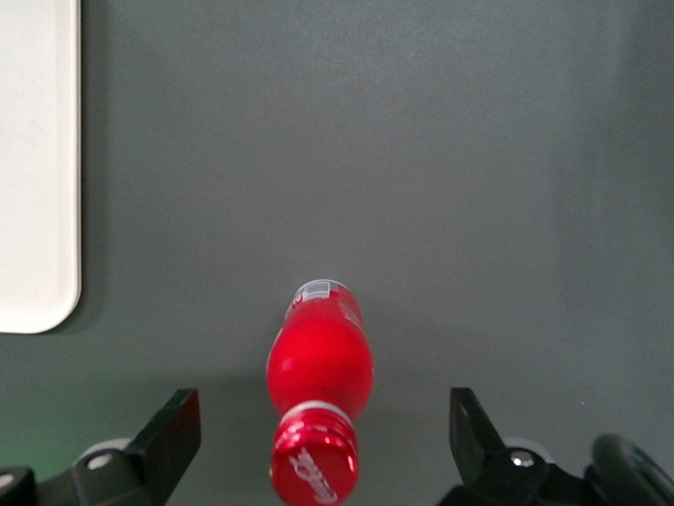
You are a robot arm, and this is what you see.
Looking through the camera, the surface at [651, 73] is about 30.1 cm away.
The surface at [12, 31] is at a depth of 27.8 cm.
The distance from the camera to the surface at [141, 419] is 31.7 cm.
